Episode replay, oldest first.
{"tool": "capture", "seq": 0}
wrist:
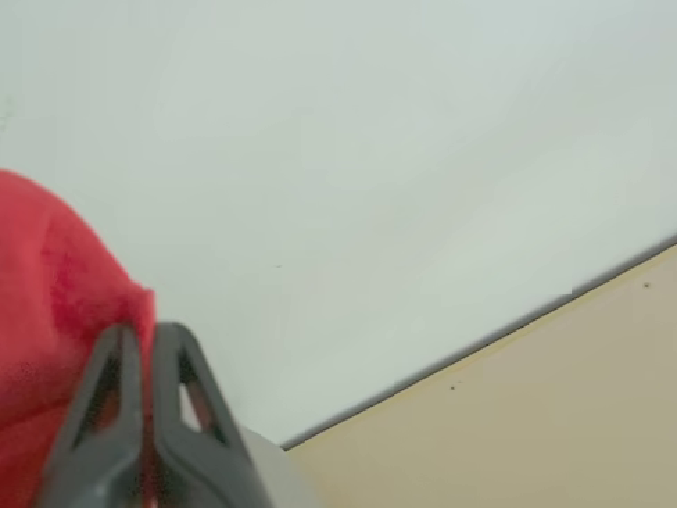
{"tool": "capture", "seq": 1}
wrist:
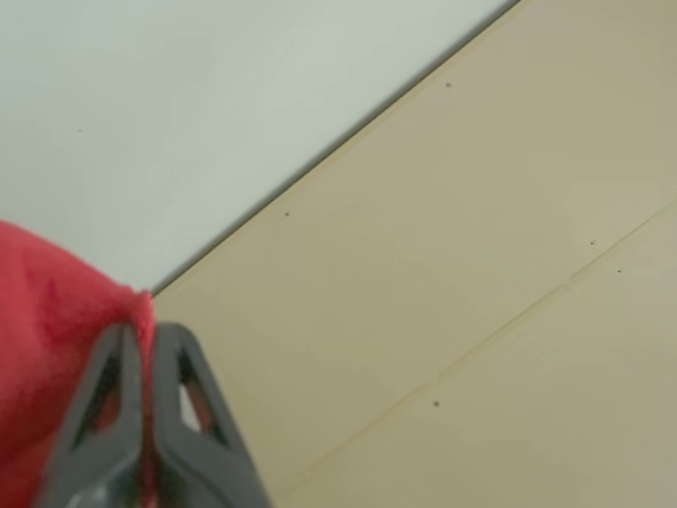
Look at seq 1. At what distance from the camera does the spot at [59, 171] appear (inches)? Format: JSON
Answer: {"value_in": 37.3}
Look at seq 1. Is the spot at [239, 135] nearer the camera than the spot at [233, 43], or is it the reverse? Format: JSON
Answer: {"value": "spot at [233, 43]"}
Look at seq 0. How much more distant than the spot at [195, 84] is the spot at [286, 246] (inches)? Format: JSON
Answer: {"value_in": 12.7}
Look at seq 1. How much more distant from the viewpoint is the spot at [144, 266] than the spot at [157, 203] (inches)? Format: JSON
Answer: {"value_in": 7.6}
